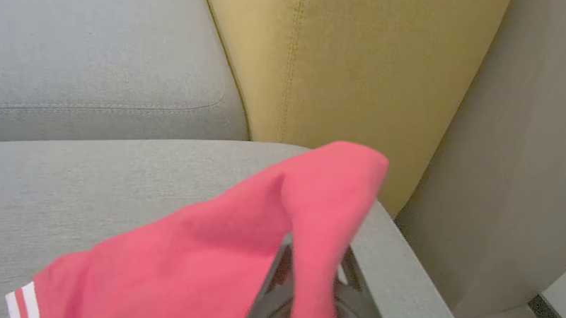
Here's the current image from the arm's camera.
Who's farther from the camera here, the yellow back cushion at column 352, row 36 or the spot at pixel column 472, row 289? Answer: The spot at pixel column 472, row 289.
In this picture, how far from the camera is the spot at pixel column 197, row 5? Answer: 0.845 metres.
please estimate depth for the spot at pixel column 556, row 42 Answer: 0.407 metres.
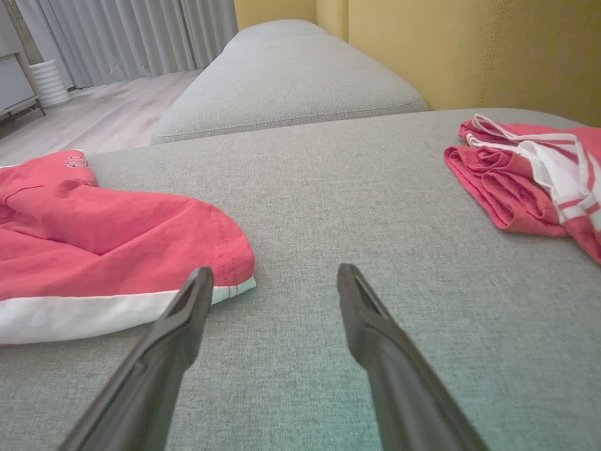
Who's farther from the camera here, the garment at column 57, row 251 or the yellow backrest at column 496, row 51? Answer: The yellow backrest.
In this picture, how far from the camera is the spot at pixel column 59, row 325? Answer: 0.144 metres.
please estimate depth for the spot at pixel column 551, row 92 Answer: 0.512 metres.
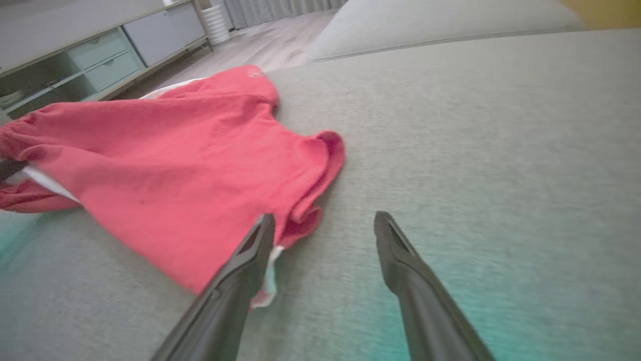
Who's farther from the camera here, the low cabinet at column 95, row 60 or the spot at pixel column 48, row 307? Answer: The low cabinet at column 95, row 60.
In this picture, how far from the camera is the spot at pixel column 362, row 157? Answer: 0.165 metres.
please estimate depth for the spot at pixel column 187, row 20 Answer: 2.292 metres.
